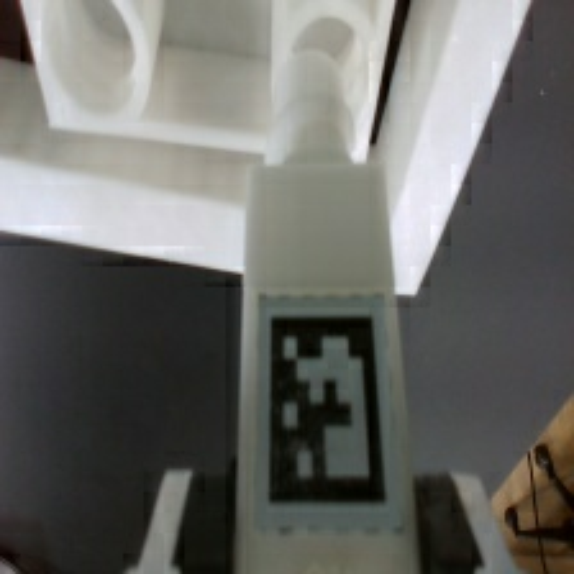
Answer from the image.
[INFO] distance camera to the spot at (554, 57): 0.15 meters
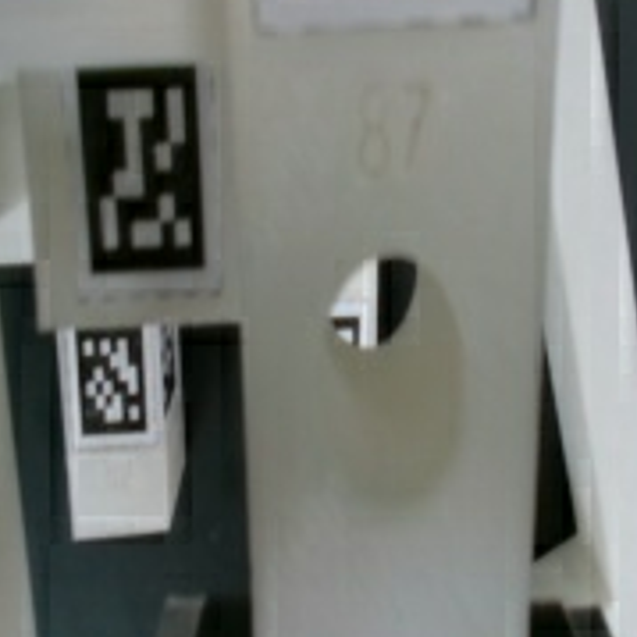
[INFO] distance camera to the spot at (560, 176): 0.17 meters
